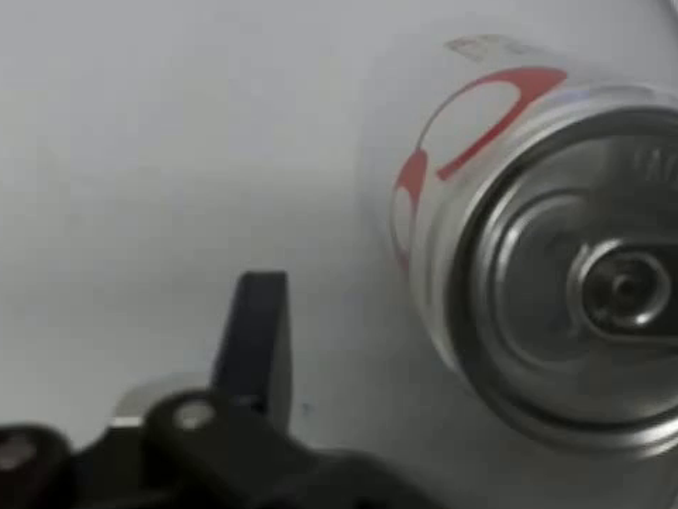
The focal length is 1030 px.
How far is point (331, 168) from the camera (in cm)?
25.0
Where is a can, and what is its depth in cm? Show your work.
Pixel: (580, 212)
Opposite edges: (524, 431), (616, 74)
Span in the image = sqrt((616 - 524)**2 + (431 - 74)**2) = 369 px
True span ~ 5.7 cm
Depth = focal length * true span / span in the image = 1030 * 5.7 / 369 = 15.9 cm
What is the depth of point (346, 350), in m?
0.261
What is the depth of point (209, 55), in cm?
24.1
